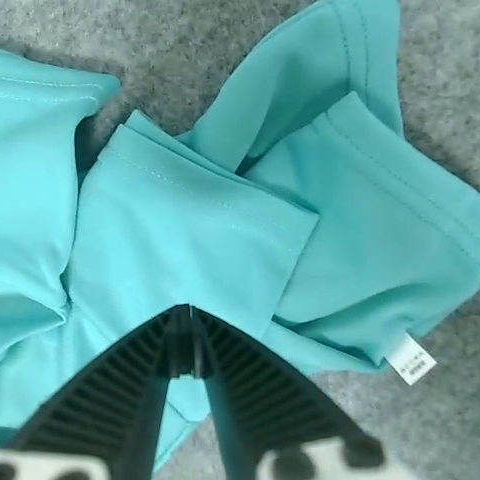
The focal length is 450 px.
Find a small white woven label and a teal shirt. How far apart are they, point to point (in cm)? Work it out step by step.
Small white woven label: pixel (411, 360), depth ≈ 17.2 cm
Teal shirt: pixel (291, 217), depth ≈ 16.4 cm
Gap in the image plane ≈ 7.1 cm
Depth gap = 17.2 − 16.4 = 0.8 cm
Distance = √(gap in the image plane² + depth gap²) = √(7.1² + 0.8²) = 7.1 cm
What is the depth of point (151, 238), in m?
0.170
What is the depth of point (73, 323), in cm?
18.2
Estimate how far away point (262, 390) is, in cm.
9.6
